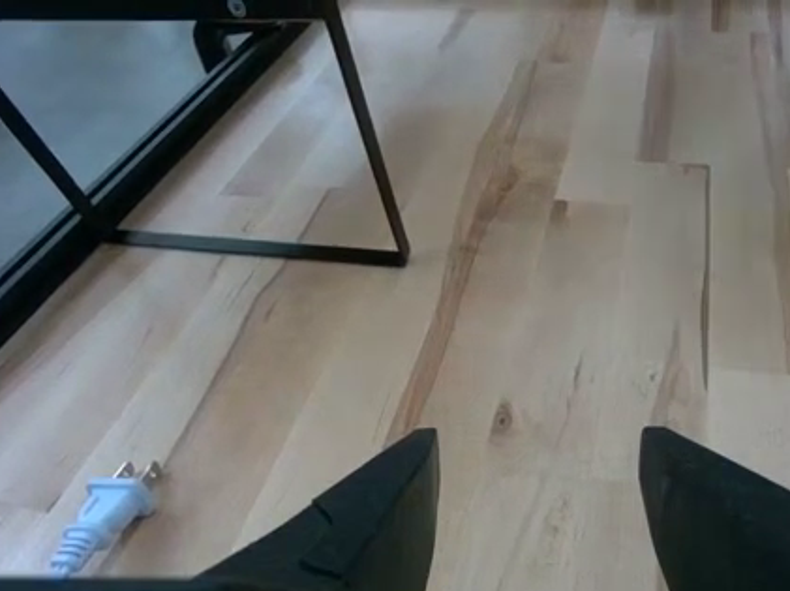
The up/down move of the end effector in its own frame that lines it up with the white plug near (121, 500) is 8.1 centimeters down.
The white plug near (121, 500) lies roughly 20.1 centimeters from the fingertips.
